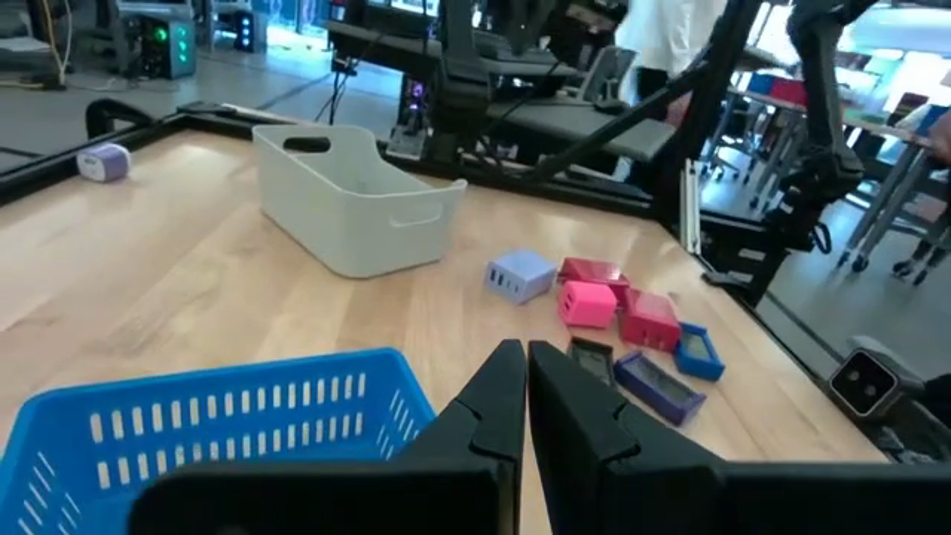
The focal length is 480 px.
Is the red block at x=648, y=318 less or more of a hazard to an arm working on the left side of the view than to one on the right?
less
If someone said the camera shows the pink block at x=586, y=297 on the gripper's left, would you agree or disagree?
disagree
